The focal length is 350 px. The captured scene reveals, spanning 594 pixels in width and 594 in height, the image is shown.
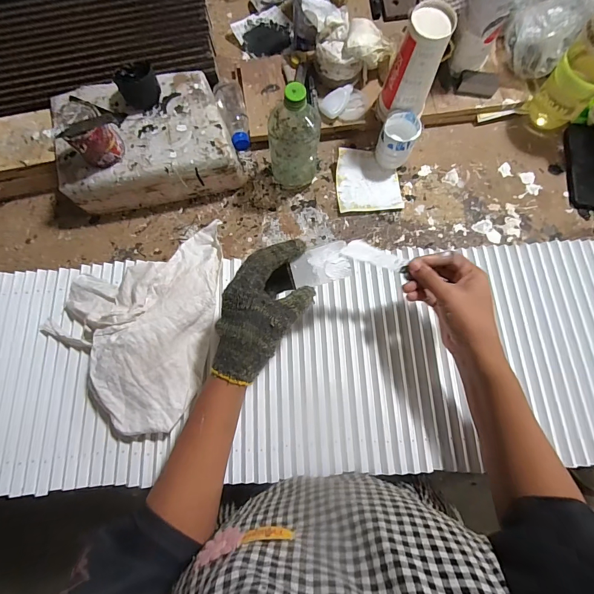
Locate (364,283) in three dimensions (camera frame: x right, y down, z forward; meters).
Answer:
(0.095, -0.018, 0.495)

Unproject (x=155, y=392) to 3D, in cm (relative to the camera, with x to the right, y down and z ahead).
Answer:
(-17.0, 11.5, 42.2)

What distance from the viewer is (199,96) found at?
1.858 feet

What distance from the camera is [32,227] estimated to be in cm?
60.0

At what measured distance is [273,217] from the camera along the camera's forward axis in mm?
632

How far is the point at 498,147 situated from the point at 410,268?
43.6 cm

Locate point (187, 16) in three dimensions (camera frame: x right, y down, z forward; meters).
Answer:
(-0.194, -0.494, 0.620)

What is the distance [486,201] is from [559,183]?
0.138m

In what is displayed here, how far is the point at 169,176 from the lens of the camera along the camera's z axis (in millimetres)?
556

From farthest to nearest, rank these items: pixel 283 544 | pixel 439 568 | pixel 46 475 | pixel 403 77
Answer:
pixel 403 77 > pixel 46 475 > pixel 283 544 > pixel 439 568

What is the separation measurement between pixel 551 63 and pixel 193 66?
0.616 meters

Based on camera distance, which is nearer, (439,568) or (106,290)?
(439,568)

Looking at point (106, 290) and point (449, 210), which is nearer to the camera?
point (106, 290)

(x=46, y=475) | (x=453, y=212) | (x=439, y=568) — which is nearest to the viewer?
(x=439, y=568)

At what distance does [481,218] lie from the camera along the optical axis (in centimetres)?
63.0

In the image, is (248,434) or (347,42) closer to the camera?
(248,434)

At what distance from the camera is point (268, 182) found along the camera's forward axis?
0.647m

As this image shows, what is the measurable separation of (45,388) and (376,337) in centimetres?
43.4

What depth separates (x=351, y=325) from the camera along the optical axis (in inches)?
18.97

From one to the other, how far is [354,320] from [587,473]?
3.863ft

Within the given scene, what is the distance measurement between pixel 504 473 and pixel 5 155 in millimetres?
805

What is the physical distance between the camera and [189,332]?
0.447 m

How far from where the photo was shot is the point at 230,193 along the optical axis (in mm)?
643
